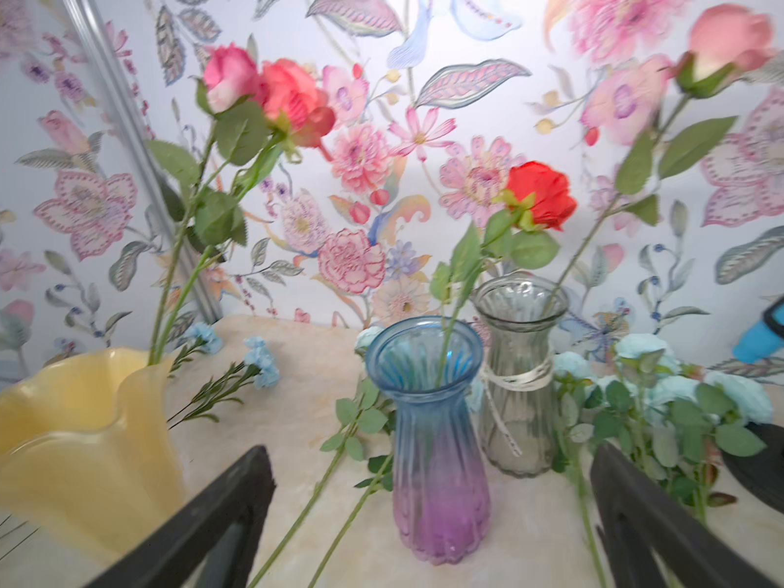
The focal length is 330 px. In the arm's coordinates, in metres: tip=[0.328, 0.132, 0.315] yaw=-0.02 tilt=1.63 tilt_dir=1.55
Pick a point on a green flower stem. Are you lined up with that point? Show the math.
Green flower stem: at (377, 478)
Going straight down, the gripper lands: below the picture
Offset right in the picture ≈ -0.096 m
Offset up in the picture ≈ 0.209 m
Picture right, in the arm's axes = (cos(yaw), sin(yaw)) = (cos(-0.02), sin(-0.02)) = (1.000, -0.020)
Picture up, in the arm's axes = (-sin(yaw), cos(yaw)) = (0.020, 1.000)
Move = offset right × picture right + offset up × picture up = -0.096 × (1.000, -0.020) + 0.209 × (0.020, 1.000) = (-0.092, 0.211) m
Goal = tip + move = (0.328, 0.132) + (-0.092, 0.211) = (0.236, 0.343) m
Distance to move = √((-0.092)² + 0.211²) = 0.230 m
Lined up (within 0.02 m)? 0.230 ≥ 0.02, so no
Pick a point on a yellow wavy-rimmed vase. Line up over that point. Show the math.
Yellow wavy-rimmed vase: at (73, 452)
Going straight down, the gripper lands: below the picture
Offset right in the picture ≈ -0.264 m
Offset up in the picture ≈ 0.100 m
Picture right, in the arm's axes = (cos(yaw), sin(yaw)) = (cos(-0.02), sin(-0.02)) = (1.000, -0.020)
Picture up, in the arm's axes = (-sin(yaw), cos(yaw)) = (0.020, 1.000)
Move = offset right × picture right + offset up × picture up = -0.264 × (1.000, -0.020) + 0.100 × (0.020, 1.000) = (-0.262, 0.105) m
Goal = tip + move = (0.328, 0.132) + (-0.262, 0.105) = (0.066, 0.237) m
Distance to move = √((-0.262)² + 0.105²) = 0.282 m
Lined up already (within 0.02 m)? 0.282 ≥ 0.02, so no
